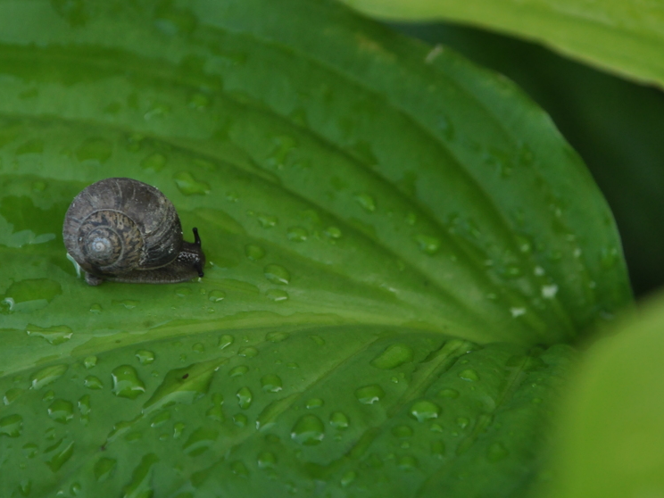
width of the snail shell at (128,235) in scene (millimetres) = 17
range to the snail shell at (128,235) (millimetres) = 150
the water droplet at (29,295) z-depth (millimetres) = 145
